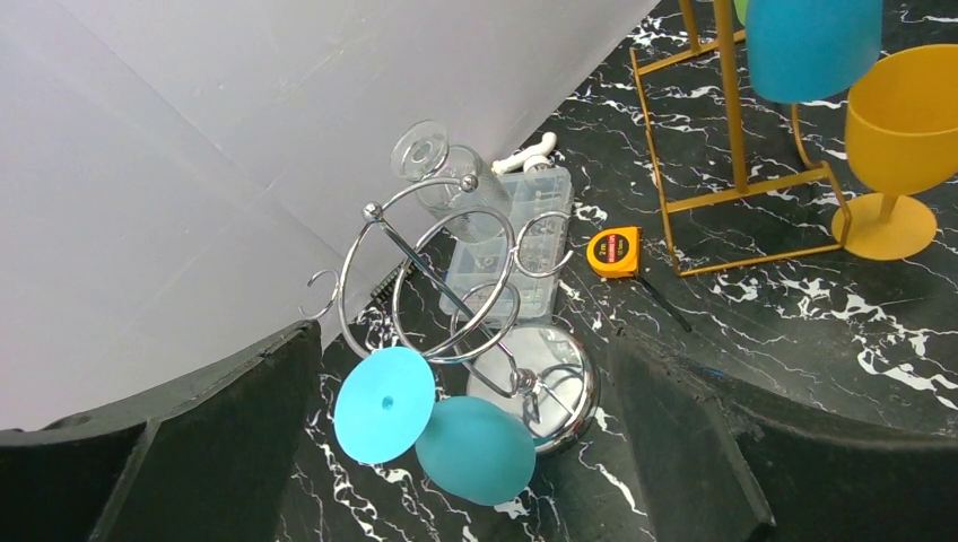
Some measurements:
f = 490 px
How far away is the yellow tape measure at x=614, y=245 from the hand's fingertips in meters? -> 0.438 metres
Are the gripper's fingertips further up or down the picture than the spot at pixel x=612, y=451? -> up
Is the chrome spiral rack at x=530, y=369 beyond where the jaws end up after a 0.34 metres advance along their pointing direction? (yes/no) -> no
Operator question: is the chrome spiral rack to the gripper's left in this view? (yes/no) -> no
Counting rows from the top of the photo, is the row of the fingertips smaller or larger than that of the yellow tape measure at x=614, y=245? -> larger
